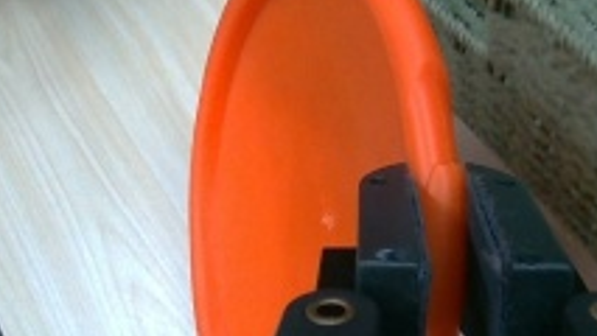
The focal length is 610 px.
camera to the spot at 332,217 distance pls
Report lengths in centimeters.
19.4
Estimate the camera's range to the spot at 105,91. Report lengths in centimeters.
37.6
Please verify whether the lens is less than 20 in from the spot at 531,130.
Yes
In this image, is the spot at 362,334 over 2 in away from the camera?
Yes
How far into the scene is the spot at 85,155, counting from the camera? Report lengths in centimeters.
36.1
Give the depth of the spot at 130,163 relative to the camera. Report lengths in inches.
13.8
